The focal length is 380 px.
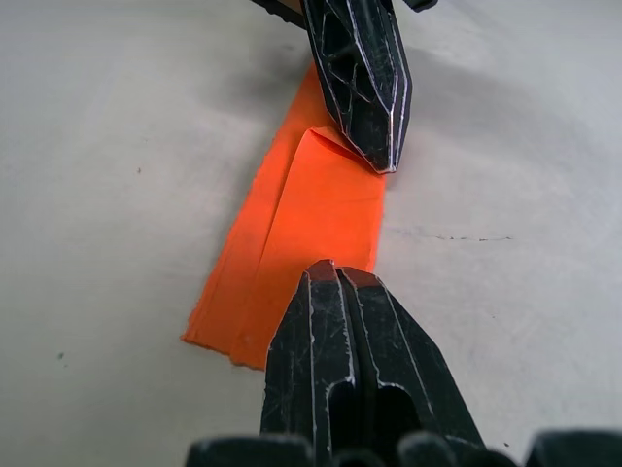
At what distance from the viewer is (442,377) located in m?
0.062

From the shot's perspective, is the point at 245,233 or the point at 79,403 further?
the point at 245,233

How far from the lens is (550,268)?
0.119 meters

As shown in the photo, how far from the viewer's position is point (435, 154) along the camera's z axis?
0.136 meters

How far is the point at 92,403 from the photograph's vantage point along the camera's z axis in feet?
0.265

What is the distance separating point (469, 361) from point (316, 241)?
0.052 m

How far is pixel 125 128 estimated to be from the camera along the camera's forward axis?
0.120m

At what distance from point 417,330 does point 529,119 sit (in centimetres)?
12.6

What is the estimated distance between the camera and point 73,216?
4.03 inches

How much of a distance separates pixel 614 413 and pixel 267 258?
100 mm

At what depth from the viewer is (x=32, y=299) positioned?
90mm

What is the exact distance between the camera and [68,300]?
0.300 ft

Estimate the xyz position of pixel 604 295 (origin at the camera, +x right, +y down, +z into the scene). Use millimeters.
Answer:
(91, 20, 116)

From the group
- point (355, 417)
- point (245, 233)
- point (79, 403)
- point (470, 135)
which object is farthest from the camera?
point (470, 135)

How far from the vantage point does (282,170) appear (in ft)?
0.400

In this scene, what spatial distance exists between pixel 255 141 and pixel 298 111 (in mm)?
21

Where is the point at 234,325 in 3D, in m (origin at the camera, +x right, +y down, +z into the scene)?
(-0.019, 0.024, 0.095)

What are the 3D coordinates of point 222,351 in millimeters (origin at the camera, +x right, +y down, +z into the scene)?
(-21, 29, 92)

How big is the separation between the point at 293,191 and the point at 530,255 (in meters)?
0.078

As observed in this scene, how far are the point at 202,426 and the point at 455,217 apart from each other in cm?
9.5

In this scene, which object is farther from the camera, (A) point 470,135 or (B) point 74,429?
(A) point 470,135

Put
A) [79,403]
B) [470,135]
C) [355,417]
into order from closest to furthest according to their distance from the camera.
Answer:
1. [355,417]
2. [79,403]
3. [470,135]

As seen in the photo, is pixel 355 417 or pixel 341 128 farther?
pixel 341 128
